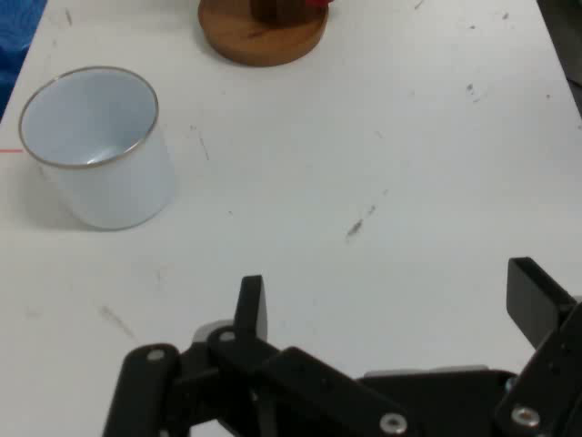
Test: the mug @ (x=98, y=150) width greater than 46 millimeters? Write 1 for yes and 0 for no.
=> 1
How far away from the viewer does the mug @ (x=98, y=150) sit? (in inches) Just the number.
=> 20.5
